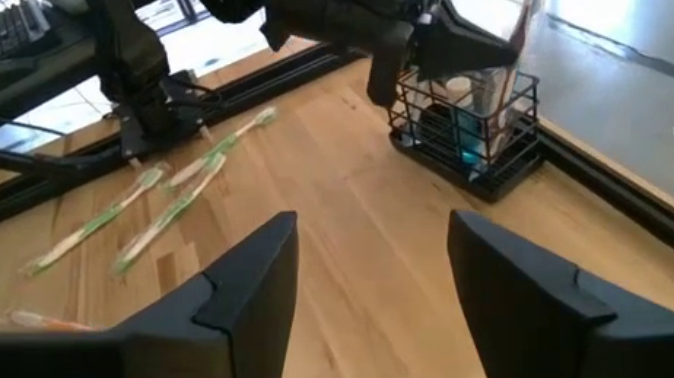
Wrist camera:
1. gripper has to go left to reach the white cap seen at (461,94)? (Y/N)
N.
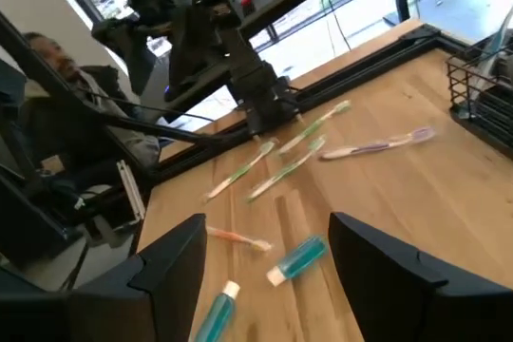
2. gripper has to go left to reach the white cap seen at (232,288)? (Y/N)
Y.
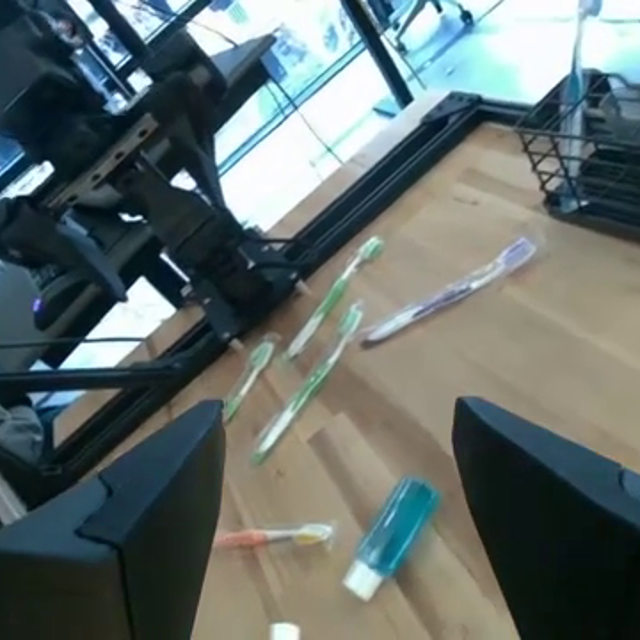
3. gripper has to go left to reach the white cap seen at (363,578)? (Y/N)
N.
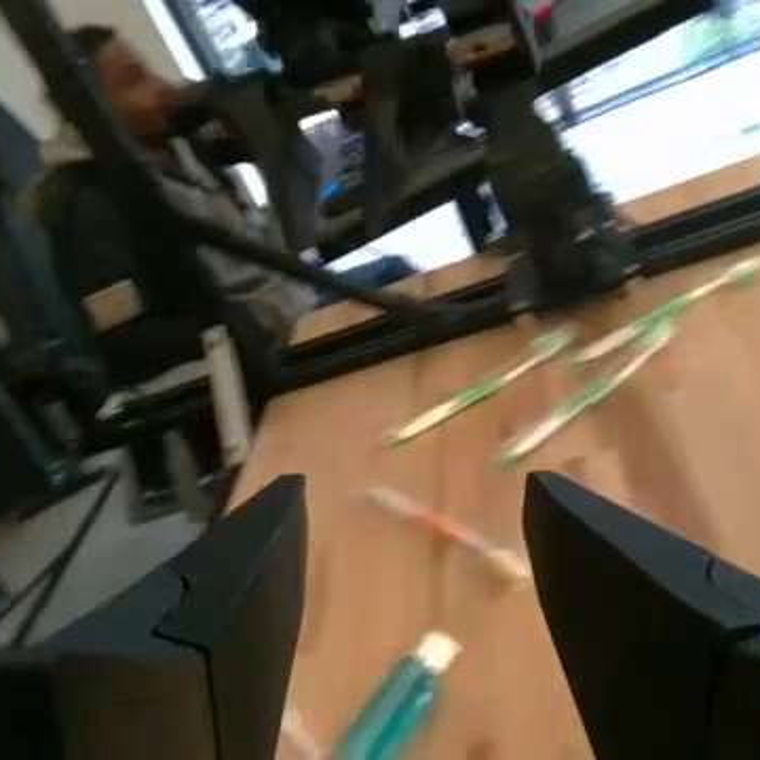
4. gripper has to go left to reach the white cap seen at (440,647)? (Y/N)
N.
